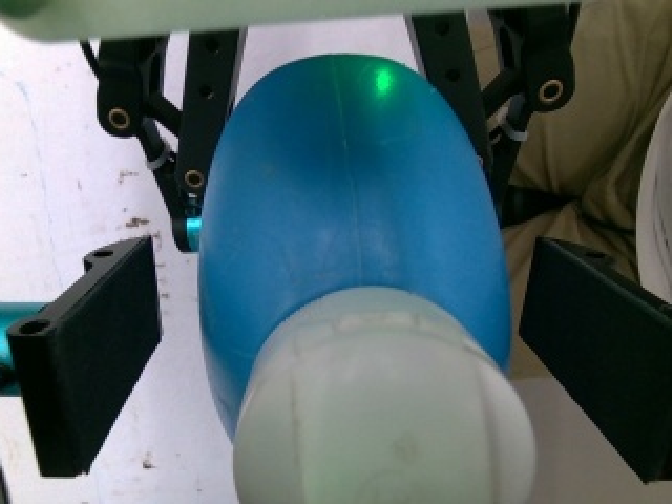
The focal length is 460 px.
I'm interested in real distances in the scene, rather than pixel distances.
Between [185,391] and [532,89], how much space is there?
0.298m

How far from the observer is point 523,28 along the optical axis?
0.120 metres

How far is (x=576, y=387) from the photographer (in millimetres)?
93

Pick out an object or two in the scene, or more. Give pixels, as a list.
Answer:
- pale cap [381, 410]

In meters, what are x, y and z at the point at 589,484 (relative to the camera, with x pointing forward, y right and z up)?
(0.948, 0.504, -0.465)

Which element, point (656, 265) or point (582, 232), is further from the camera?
point (582, 232)

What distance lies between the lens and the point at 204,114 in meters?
0.129

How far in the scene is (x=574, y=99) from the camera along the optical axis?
1.456ft

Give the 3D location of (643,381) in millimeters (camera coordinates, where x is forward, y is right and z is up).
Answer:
(77, 49, -21)

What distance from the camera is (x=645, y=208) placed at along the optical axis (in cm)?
42.7

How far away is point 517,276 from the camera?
485 mm

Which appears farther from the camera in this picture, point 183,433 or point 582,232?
point 582,232

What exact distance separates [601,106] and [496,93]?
1.242ft

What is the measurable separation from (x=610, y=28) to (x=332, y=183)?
1.513 ft

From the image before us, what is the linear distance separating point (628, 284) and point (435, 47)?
7.7cm

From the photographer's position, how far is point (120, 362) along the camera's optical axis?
0.084 meters

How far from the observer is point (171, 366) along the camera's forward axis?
0.324 m

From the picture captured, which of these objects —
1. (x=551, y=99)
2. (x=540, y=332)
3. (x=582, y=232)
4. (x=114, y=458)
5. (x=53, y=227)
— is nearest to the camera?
(x=540, y=332)
